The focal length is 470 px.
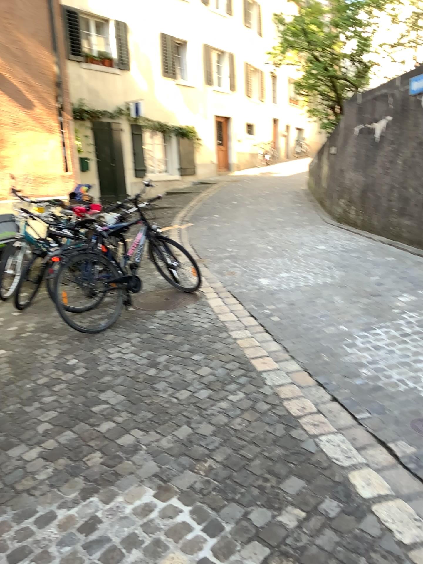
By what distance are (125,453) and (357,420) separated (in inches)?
47.0

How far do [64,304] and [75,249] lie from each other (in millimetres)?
516

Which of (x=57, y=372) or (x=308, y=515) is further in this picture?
(x=57, y=372)

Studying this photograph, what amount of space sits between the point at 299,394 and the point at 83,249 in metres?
2.37

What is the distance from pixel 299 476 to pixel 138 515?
696 millimetres

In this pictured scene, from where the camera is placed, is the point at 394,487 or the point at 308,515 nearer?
the point at 308,515

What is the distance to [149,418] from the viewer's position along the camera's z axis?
8.58 ft

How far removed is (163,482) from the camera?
2.09m

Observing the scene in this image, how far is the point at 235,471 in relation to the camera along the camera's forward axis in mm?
2102

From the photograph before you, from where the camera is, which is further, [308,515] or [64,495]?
[64,495]

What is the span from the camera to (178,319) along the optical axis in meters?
4.19

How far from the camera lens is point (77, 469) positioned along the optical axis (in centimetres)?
226

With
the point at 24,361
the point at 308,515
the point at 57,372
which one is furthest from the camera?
the point at 24,361

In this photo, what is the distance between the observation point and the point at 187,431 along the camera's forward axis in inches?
96.4

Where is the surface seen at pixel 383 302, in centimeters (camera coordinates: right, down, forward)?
(157, 20, 431)

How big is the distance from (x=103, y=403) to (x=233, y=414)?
2.72 ft

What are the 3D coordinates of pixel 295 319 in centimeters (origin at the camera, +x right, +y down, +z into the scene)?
(70, 33, 399)

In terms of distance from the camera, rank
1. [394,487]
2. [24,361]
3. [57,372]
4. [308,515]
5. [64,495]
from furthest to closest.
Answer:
1. [24,361]
2. [57,372]
3. [64,495]
4. [394,487]
5. [308,515]

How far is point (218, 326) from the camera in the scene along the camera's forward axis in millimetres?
3939

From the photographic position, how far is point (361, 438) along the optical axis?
2.29m

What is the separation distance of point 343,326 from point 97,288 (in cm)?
213

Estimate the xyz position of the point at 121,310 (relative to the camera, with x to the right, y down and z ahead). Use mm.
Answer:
(-870, 289, 4477)

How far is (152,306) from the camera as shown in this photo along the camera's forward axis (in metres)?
4.61
